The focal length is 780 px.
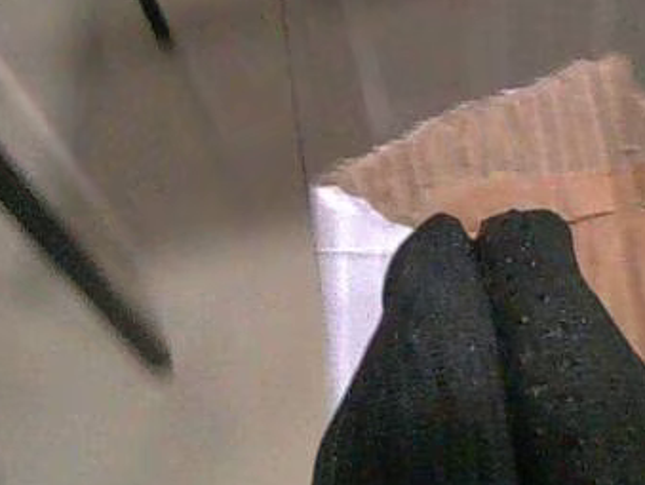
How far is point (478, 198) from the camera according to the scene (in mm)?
117

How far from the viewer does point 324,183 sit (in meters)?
0.146

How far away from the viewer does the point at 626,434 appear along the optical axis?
5.9cm

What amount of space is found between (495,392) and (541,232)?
0.028m

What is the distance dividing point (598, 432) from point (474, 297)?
0.018 meters

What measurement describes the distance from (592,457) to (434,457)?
0.47 inches

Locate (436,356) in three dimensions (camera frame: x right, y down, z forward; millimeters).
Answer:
(9, 9, 64)

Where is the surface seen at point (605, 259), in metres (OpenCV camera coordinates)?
(0.044, 0.003, 0.116)

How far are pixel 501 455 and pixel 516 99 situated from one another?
8.0 cm

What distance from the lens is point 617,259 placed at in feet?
0.381

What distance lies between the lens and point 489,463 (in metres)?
0.060

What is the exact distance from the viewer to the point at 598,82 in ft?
0.411

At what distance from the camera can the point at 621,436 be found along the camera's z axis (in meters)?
0.059

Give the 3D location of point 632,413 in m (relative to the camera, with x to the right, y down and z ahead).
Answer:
(0.025, 0.014, 0.062)

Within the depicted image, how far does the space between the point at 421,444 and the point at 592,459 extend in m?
0.013

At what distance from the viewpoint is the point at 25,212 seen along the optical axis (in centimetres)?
61.1

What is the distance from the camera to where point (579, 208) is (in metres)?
0.117
